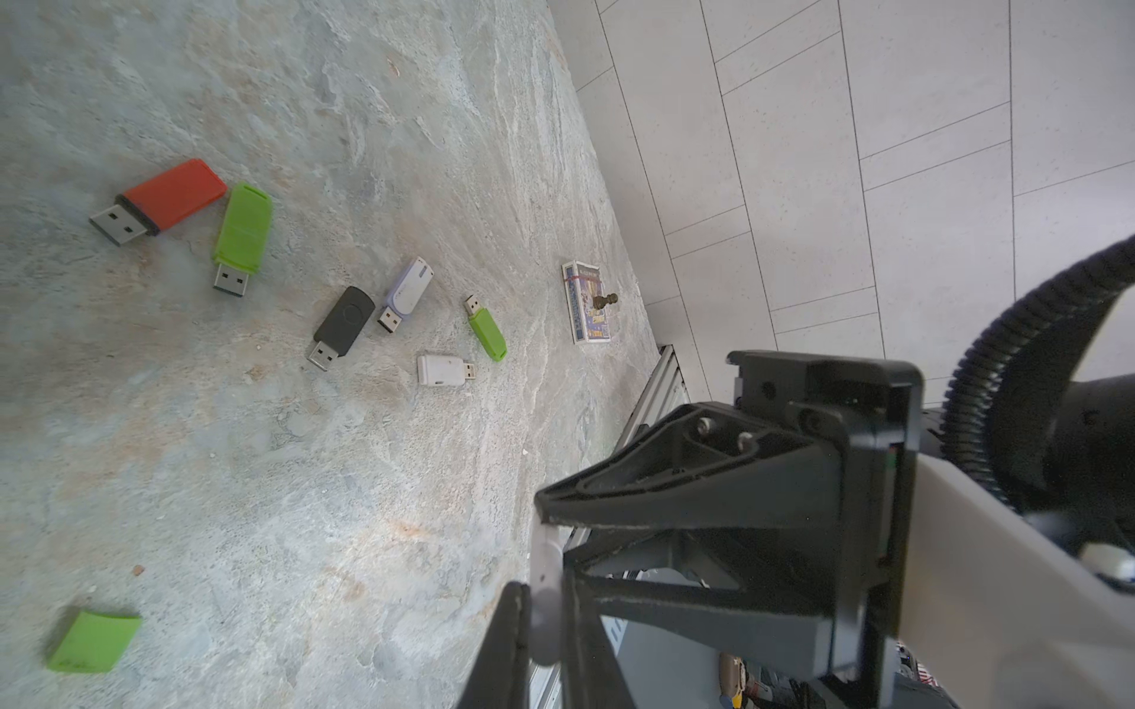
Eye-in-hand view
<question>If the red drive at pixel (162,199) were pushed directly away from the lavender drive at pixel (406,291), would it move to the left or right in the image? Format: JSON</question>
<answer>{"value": "left"}</answer>
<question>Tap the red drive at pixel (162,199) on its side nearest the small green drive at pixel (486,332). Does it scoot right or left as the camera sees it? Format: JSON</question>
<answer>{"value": "left"}</answer>
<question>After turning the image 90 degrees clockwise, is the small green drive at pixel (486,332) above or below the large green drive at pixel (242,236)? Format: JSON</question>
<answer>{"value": "below"}</answer>
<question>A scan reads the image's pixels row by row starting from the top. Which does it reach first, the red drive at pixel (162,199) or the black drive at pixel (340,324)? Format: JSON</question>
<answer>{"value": "the red drive"}</answer>
